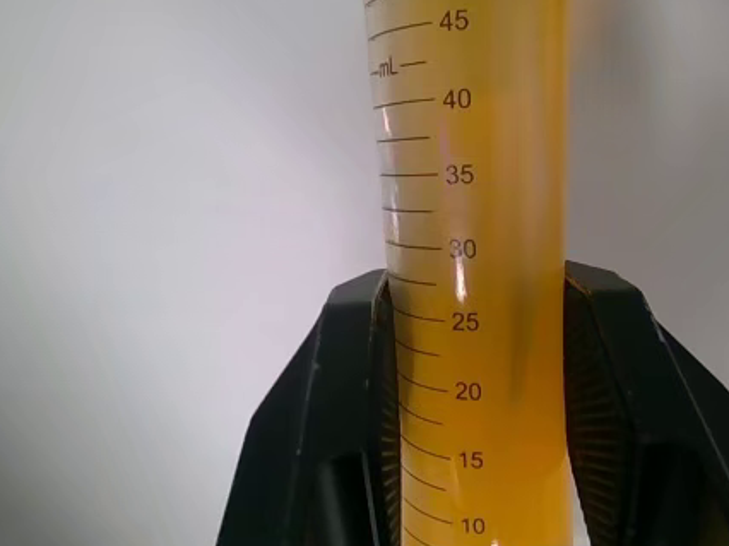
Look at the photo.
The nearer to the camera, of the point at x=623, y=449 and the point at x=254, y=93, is the point at x=623, y=449.
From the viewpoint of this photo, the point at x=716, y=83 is 4.8 in away.
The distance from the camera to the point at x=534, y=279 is 3.4 in.
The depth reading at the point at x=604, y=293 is 3.3 in.
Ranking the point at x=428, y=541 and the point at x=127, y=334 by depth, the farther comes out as the point at x=127, y=334.
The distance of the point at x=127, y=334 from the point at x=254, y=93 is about 2.3 in.
